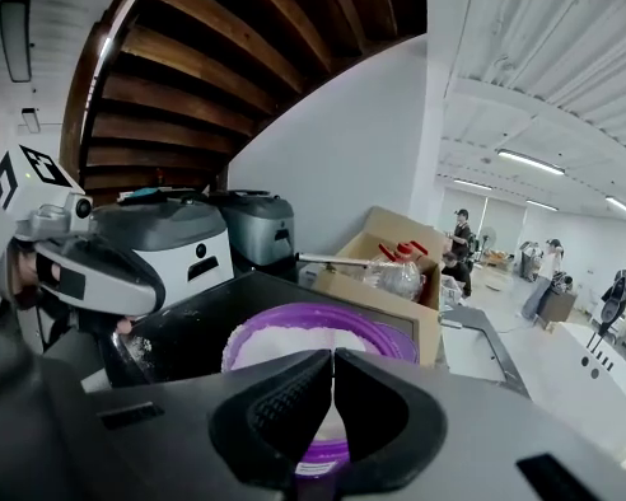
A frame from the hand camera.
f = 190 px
Let me check the distance from pixel <358, 112> to the white wall seen at <341, 122>.
(A) 0.26 metres
(B) 0.14 metres
B

I want to know how far the white wall seen at <341, 122> is from the camera.
(A) 1.27 metres
(B) 0.83 metres
A

Tell me how much more distant pixel <335, 240> is than pixel <238, 354>.
(A) 6.34 metres
(B) 2.96 metres
(C) 1.38 metres
C

At what distance from the camera does pixel <288, 261> appear?
(A) 3.13 metres
(B) 2.12 metres
(C) 1.44 metres
(D) 0.97 metres
C

What depth does the camera see pixel <358, 112> at?
(A) 2.00 metres
(B) 1.21 metres
B

Estimate how far from the lens pixel <405, 176> is.
(A) 0.61 metres
(B) 1.22 metres
B

Identify the one closer to the camera: pixel <323, 82> or pixel <230, 139>.
(A) pixel <230, 139>
(B) pixel <323, 82>
B

